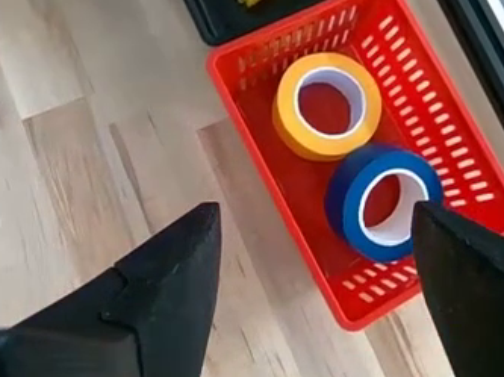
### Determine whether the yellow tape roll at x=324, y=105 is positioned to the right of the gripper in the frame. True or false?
true

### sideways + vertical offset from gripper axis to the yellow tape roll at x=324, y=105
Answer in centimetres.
It's 2.0 cm right and 3.4 cm down in the gripper's frame.

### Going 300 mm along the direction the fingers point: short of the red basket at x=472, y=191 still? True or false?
false

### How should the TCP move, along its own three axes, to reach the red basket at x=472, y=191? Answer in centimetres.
The TCP reaches the red basket at x=472, y=191 after a tool-frame translation of 10.1 cm right, 7.1 cm down and 15.2 cm forward.

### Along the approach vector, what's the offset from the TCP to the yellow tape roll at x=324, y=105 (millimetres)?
The yellow tape roll at x=324, y=105 is 197 mm ahead.

